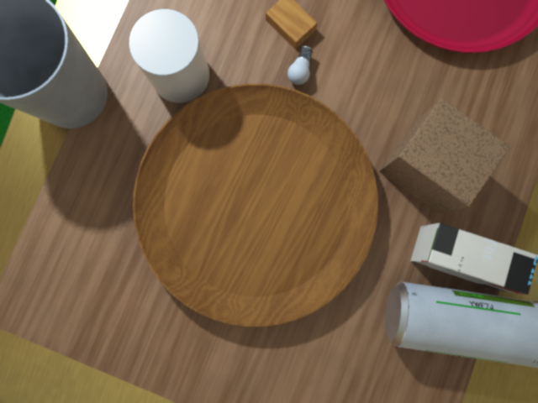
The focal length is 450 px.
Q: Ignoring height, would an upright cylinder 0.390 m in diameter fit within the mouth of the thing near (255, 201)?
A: no
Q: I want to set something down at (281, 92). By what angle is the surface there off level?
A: 49 deg
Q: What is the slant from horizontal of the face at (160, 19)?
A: 0 deg
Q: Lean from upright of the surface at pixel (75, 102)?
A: 5 deg
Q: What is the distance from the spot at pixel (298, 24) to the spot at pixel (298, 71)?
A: 0.048 m
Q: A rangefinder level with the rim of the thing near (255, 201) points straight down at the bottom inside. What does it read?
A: 0.019 m
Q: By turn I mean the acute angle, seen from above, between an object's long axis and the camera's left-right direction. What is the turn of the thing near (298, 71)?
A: 71 deg
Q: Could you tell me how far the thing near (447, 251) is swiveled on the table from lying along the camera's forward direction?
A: 71 deg
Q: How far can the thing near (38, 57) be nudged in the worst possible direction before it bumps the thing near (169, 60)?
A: 0.037 m
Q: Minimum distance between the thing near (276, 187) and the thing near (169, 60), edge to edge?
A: 0.009 m
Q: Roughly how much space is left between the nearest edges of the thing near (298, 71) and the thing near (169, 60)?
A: 0.074 m
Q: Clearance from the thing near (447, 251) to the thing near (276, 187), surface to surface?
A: 0.042 m
